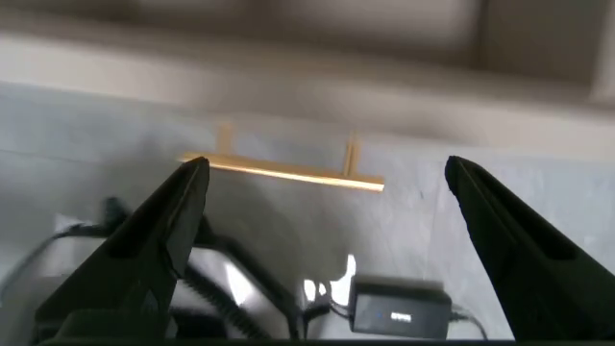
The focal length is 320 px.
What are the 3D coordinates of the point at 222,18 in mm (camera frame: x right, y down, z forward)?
(-78, -142, 290)

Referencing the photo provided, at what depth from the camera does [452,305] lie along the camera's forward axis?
27.65 inches

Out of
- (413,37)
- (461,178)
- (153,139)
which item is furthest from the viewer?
(153,139)

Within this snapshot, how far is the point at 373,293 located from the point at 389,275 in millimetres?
55

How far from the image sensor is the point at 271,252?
699 mm

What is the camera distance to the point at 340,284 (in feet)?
2.342

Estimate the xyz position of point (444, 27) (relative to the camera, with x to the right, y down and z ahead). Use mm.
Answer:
(125, -132, 285)

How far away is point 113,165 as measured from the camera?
0.673m

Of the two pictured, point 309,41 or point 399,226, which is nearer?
point 309,41

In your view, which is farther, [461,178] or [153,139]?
[153,139]

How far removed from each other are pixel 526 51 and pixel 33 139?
87.0 centimetres

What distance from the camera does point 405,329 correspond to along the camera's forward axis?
708 millimetres

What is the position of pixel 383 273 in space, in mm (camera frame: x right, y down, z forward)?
(175, 229, 712)

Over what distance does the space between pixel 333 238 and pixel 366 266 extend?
0.100m

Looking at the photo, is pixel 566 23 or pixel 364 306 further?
pixel 364 306

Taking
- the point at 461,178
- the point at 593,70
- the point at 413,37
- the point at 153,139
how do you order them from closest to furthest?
the point at 461,178 < the point at 593,70 < the point at 413,37 < the point at 153,139

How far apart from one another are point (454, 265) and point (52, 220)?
2.942 ft

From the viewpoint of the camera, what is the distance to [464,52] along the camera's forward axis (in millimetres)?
285

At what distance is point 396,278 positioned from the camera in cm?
71.2

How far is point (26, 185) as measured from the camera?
0.684 meters

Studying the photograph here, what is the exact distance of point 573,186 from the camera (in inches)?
26.57

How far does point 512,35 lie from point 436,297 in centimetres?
61.6

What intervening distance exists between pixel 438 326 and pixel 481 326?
104 millimetres
